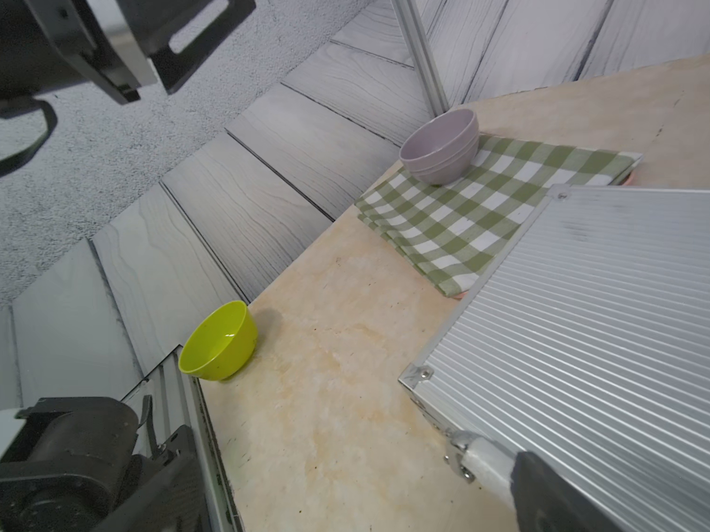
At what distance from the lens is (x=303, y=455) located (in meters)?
0.280

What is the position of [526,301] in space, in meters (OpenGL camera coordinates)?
(0.108, -0.022, -0.197)

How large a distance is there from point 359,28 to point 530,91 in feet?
1.090

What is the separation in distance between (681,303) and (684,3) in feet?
1.482

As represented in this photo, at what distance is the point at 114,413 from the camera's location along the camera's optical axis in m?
0.254

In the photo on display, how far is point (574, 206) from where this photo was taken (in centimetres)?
22.8

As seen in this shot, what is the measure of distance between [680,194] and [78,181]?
2.159 feet

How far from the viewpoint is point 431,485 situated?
21.1 cm

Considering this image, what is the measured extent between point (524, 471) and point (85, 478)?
268mm

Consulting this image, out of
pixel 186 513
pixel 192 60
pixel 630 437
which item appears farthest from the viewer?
pixel 192 60

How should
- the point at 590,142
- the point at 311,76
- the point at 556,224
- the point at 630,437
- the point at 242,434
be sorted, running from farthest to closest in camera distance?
the point at 311,76 → the point at 590,142 → the point at 242,434 → the point at 556,224 → the point at 630,437

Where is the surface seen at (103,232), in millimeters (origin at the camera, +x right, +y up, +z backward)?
(-382, 46, -485)

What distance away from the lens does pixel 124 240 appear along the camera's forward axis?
19.54 inches

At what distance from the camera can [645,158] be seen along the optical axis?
0.308 meters

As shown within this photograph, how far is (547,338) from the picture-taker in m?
0.174

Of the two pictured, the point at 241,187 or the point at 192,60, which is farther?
the point at 241,187

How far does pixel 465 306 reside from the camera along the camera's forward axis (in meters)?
0.221

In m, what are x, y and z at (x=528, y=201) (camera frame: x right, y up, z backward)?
(0.184, 0.063, -0.334)

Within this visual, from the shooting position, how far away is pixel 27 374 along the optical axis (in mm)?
458

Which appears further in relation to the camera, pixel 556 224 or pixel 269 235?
pixel 269 235

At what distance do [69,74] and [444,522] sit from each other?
0.304 m

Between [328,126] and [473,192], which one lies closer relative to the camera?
[473,192]

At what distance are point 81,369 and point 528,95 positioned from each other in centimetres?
82.0
